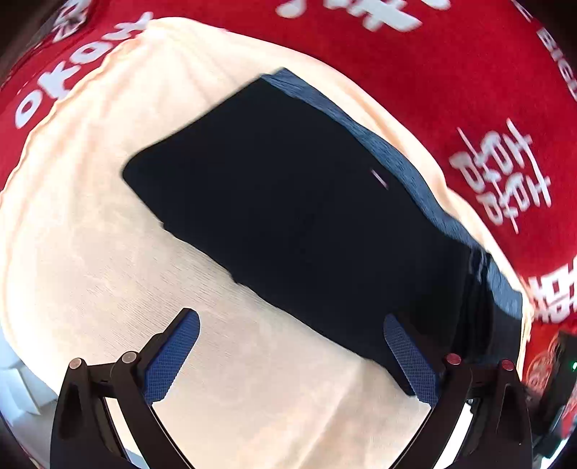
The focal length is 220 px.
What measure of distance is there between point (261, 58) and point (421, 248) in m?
0.276

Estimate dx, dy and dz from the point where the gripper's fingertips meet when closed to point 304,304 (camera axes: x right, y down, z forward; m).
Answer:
(0.010, 0.007, 0.025)

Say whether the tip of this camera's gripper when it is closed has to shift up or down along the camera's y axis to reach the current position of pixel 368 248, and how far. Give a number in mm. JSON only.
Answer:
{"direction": "up", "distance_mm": 32}

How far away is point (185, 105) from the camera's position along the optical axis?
0.154 m

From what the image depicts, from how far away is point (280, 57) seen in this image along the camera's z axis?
0.641 ft

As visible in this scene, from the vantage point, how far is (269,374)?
15.0cm

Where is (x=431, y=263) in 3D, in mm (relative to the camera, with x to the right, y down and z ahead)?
(150, 19, 204)

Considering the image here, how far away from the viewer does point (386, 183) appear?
0.191 meters

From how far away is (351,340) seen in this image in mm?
169

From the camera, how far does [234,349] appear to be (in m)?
0.145

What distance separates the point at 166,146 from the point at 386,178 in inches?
7.55

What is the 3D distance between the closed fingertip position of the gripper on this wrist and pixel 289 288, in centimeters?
2.1

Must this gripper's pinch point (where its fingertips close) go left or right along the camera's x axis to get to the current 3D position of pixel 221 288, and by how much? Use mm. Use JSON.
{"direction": "left", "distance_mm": 48}

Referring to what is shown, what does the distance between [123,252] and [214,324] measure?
0.276 feet

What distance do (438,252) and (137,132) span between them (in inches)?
12.47

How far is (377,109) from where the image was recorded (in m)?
0.220

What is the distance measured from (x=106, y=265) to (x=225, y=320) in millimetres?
98

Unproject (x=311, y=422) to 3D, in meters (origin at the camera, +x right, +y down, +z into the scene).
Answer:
(0.018, 0.156, 0.152)

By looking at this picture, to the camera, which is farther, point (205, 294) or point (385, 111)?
point (385, 111)

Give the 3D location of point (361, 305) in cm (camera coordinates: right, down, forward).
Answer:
(5.6, 4.7, 16.8)

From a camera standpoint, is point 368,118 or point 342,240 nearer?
point 342,240

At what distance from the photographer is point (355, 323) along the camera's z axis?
0.166m

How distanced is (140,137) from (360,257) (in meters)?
0.204

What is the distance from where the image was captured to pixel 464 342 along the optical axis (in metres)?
0.197
